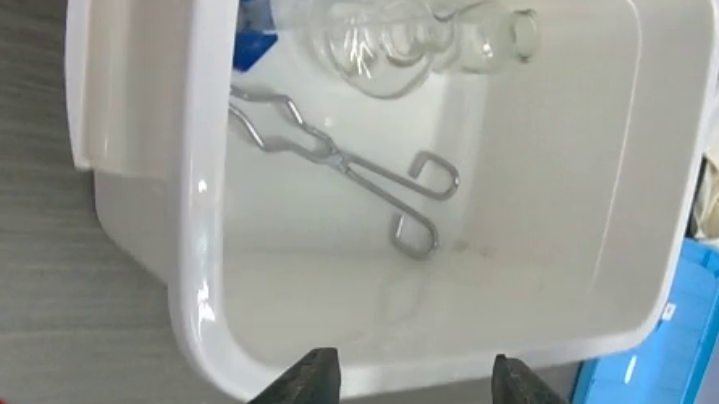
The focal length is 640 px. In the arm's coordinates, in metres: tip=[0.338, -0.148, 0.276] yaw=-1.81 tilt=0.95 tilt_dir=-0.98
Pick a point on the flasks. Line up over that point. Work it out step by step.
Flasks: at (382, 39)
Where the gripper would land: (80, 233)
Gap right in the image ≈ 0.149 m
Gap up in the image ≈ 0.105 m
Image right, in the arm's axes = (cos(yaw), sin(yaw)) = (cos(-1.81), sin(-1.81)) = (-0.237, -0.972)
Image up, in the arm's axes = (-sin(yaw), cos(yaw)) = (0.972, -0.237)
Move = gap right · image right + gap up · image up = 0.149 · (-0.237, -0.972) + 0.105 · (0.972, -0.237) = (0.067, -0.170) m
New position = tip + move = (0.338, -0.148) + (0.067, -0.170) = (0.405, -0.318) m
Length of the move = √(0.067² + (-0.170)²) = 0.183 m
Lined up before moving (within 0.02 m)? 0.183 ≥ 0.02, so no
